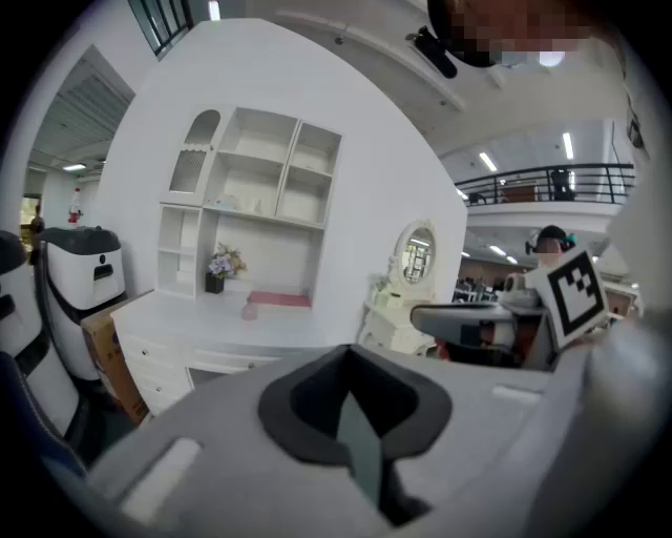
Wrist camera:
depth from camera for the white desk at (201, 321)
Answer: About 21.3 inches
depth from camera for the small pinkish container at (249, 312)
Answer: About 26.4 inches
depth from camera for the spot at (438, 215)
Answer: About 58.8 inches
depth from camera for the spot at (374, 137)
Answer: About 43.4 inches
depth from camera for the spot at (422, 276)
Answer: About 60.0 inches
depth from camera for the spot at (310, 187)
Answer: About 40.5 inches
